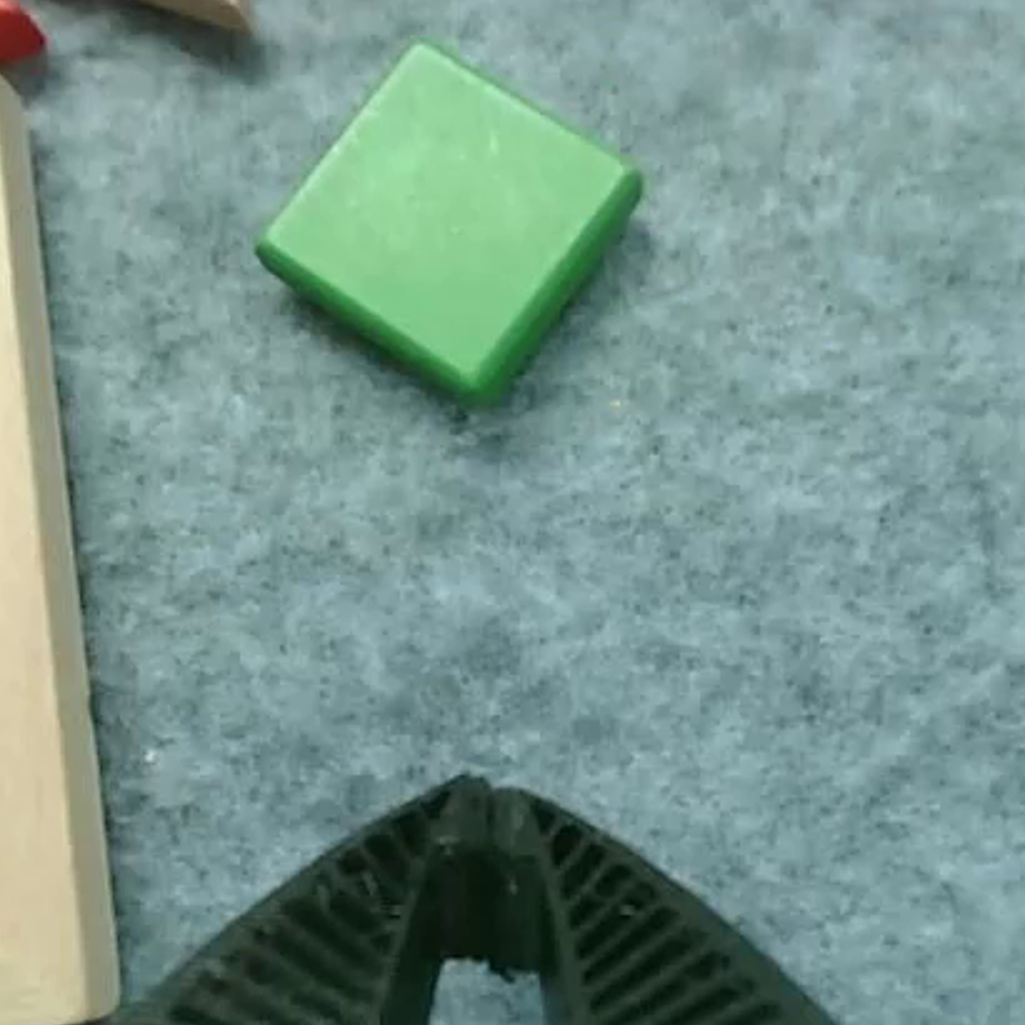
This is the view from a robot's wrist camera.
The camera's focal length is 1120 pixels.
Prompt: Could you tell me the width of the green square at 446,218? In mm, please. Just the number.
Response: 36

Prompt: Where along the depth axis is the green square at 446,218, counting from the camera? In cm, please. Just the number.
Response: 13.9

